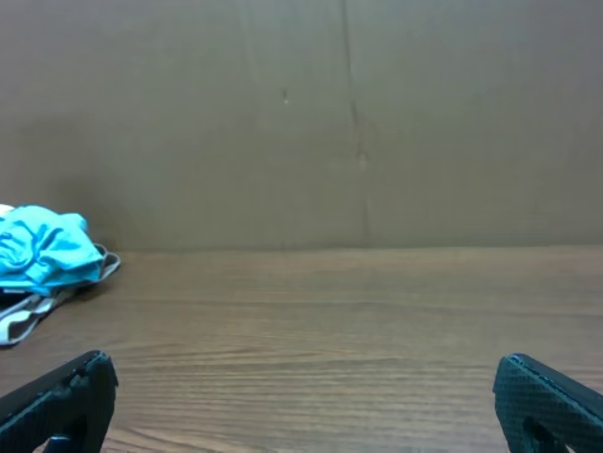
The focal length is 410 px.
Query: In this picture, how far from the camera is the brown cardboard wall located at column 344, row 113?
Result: 598 millimetres
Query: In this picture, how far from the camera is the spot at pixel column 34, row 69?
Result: 688 millimetres
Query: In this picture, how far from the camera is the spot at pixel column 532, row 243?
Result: 603 millimetres
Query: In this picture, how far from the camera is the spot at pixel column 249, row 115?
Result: 631 millimetres
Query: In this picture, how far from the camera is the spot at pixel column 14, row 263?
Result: 582 millimetres
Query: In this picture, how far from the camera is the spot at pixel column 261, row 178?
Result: 670 millimetres
